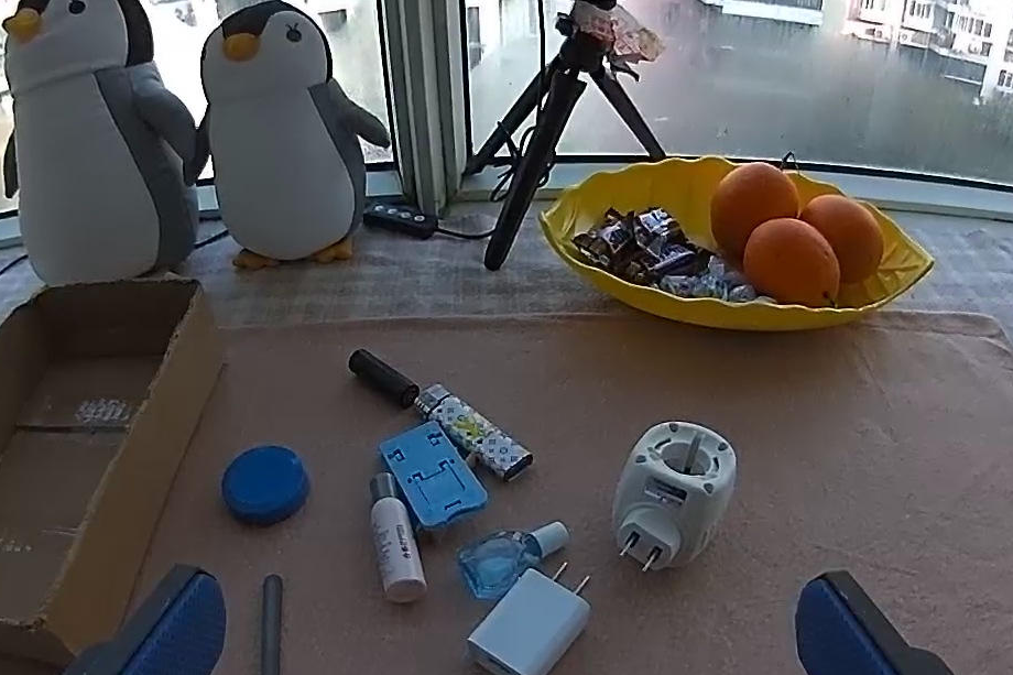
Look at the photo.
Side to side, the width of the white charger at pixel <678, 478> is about 0.052 metres.
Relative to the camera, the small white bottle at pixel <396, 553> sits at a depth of 0.318 metres.
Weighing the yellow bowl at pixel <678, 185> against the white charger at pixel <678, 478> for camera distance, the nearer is the white charger.
